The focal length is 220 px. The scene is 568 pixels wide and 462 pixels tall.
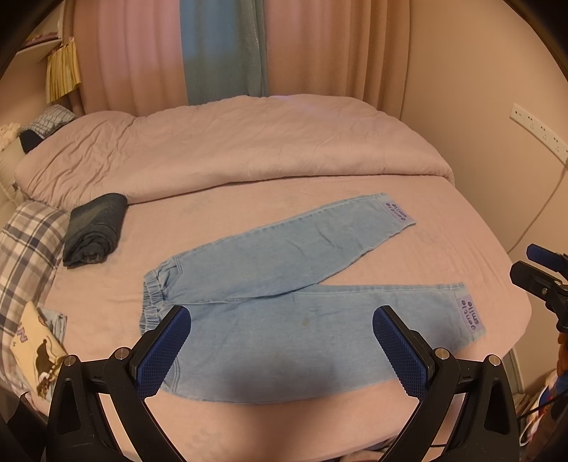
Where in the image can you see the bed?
[249,199]

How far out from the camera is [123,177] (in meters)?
0.55

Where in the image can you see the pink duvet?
(231, 149)

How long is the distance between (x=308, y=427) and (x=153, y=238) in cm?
50.3

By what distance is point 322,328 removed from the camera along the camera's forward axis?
1.080ft

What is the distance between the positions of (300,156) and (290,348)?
507mm

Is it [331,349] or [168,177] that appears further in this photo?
[168,177]

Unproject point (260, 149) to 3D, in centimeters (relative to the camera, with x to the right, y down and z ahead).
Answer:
(-6.1, -25.9, 60.2)

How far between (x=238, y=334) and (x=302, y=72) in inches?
52.25

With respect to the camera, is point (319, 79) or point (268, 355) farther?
point (319, 79)

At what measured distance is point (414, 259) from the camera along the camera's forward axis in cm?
40.8

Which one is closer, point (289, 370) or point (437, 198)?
point (289, 370)

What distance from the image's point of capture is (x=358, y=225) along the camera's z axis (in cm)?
48.4

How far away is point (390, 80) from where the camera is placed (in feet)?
3.07

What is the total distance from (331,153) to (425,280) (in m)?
0.44

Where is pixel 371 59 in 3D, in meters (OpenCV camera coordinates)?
(0.519, -1.047, 0.884)

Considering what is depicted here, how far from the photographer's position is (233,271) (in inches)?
16.03

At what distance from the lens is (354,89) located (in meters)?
1.06

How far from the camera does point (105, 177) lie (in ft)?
1.88
